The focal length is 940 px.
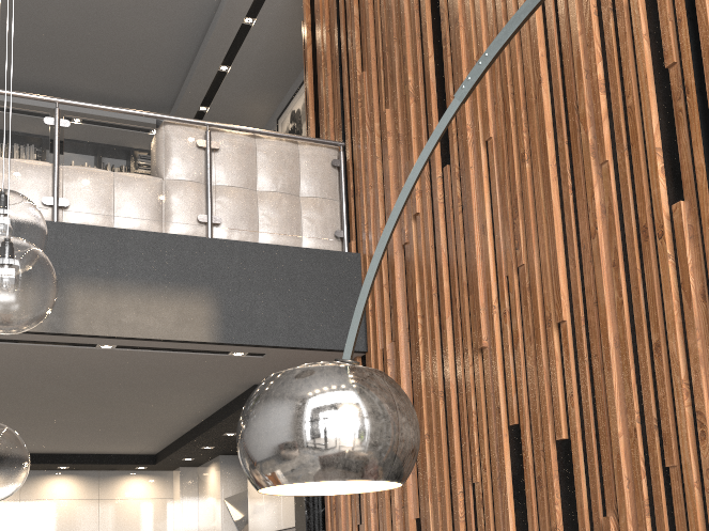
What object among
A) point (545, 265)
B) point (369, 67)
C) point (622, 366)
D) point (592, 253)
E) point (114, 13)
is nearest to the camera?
point (622, 366)

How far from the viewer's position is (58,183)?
5.11m

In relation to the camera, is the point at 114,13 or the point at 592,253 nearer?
the point at 592,253

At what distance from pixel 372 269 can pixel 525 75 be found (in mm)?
2721

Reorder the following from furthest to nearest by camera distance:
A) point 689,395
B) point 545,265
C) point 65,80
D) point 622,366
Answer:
point 65,80 > point 545,265 > point 622,366 > point 689,395

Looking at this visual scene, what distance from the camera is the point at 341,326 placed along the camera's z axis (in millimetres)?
5418

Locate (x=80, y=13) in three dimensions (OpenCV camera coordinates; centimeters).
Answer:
(-221, -201, 797)

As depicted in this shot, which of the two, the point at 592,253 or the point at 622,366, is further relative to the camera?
the point at 592,253

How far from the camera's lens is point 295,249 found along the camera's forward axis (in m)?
5.46

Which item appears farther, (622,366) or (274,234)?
(274,234)

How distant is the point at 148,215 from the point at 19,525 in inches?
192

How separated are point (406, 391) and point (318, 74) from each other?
2.63 metres

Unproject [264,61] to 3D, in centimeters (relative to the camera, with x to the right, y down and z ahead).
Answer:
(-77, -172, 836)

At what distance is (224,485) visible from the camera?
843 cm

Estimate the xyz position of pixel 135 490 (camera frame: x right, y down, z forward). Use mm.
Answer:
(-2213, 2263, 9231)

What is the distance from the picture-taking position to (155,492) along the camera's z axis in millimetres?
9300

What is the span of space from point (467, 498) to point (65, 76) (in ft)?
20.4

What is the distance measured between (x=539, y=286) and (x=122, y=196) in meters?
2.49

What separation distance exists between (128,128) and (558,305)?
9.23 ft

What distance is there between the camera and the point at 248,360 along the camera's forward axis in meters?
5.51

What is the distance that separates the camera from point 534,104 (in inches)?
159

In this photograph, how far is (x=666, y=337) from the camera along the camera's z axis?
3159 millimetres

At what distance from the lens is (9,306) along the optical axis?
7.21 ft
